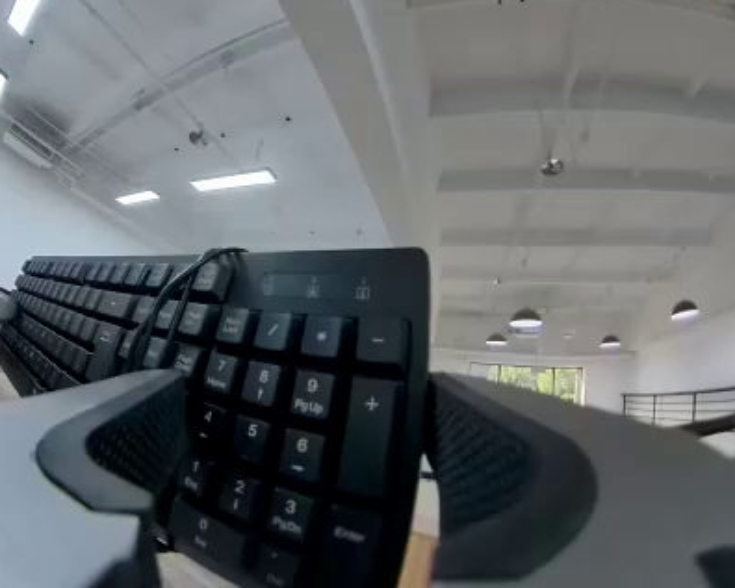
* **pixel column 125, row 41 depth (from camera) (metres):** 1.24
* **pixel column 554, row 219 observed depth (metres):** 4.18
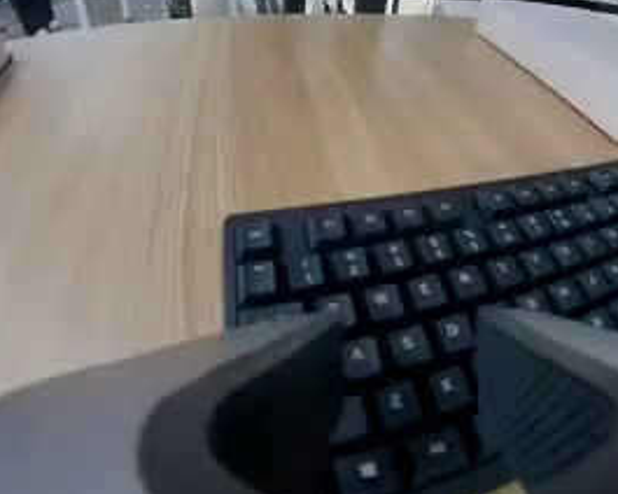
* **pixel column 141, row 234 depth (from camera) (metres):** 0.21
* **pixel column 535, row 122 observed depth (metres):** 0.27
